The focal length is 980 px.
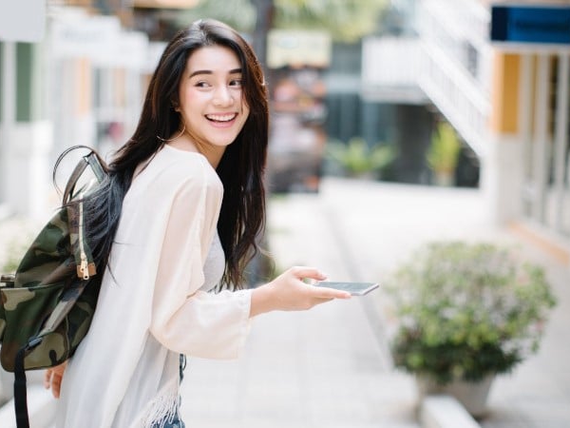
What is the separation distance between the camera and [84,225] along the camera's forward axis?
6.65 feet

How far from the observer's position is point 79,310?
2.05 meters

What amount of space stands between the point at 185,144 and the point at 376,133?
21072 mm

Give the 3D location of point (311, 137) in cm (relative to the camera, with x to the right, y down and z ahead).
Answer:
(43, -127, 1636)

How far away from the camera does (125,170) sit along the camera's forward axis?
2.15m

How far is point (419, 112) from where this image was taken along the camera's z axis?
74.1 feet

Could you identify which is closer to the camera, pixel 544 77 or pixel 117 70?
pixel 544 77

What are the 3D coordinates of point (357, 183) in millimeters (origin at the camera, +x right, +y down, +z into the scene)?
(1564, -665, 21155)

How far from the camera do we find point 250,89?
2.21 m

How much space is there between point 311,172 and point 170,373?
14.5 metres

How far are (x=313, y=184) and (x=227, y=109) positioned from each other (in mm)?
14417

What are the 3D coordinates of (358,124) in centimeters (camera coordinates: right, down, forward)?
(173, -211, 2314)

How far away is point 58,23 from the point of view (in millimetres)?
12312

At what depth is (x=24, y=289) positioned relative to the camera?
2025 mm

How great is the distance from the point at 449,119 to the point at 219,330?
17610mm

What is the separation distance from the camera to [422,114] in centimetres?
2259

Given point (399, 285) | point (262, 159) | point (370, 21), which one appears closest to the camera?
point (262, 159)

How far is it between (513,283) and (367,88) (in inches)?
672

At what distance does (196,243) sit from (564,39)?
8331 millimetres

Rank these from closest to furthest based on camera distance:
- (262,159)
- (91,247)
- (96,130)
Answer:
(91,247)
(262,159)
(96,130)

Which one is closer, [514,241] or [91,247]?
[91,247]

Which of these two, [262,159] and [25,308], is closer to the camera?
[25,308]

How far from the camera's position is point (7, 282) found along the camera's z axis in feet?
7.01
